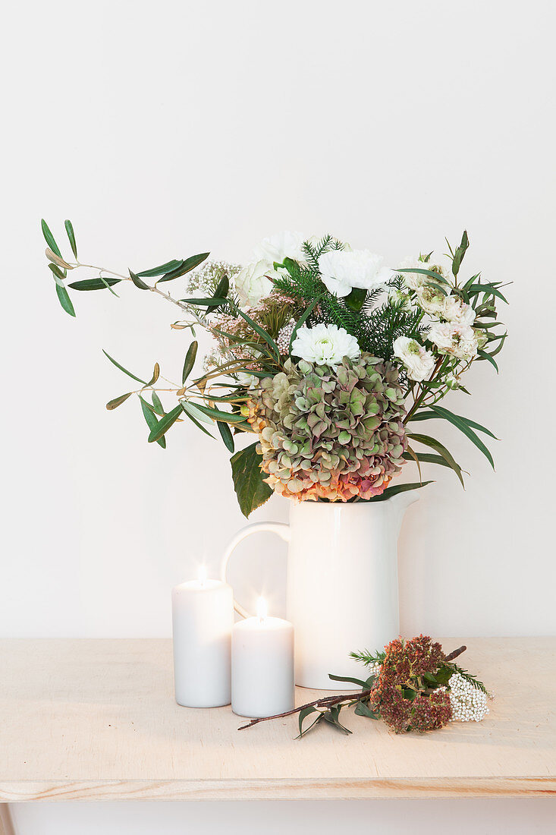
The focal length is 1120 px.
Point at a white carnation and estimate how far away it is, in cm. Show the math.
Pixel: (353, 270)
Edge pixels: (318, 269), (391, 272)
Apparent size = √((391 - 318)² + (272 - 269)²) = 73 px
True size ≈ 7.9 cm
Depth = focal length × true size / apparent size = 1120 × 7.9 / 73 = 121.2 cm
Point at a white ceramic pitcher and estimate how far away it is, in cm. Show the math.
Pixel: (337, 581)
Edge pixels: (325, 688), (347, 504)
Apparent size = √((347 - 325)² + (688 - 504)²) = 185 px
True size ≈ 21.0 cm
Depth = focal length × true size / apparent size = 1120 × 21.0 / 185 = 127.1 cm
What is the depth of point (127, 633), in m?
1.514
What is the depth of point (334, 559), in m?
1.265
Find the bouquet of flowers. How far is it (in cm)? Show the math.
Pixel: (313, 360)
Edge pixels: (66, 310), (497, 370)
Apparent size = √((497 - 66)² + (370 - 310)²) = 435 px
True size ≈ 48.1 cm
Depth = focal length × true size / apparent size = 1120 × 48.1 / 435 = 123.8 cm
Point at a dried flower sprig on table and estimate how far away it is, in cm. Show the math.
Pixel: (400, 691)
Edge pixels: (242, 725), (481, 682)
Apparent size = √((481 - 242)² + (725 - 682)²) = 243 px
True size ≈ 25.8 cm
Depth = focal length × true size / apparent size = 1120 × 25.8 / 243 = 118.9 cm
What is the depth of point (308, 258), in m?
1.277
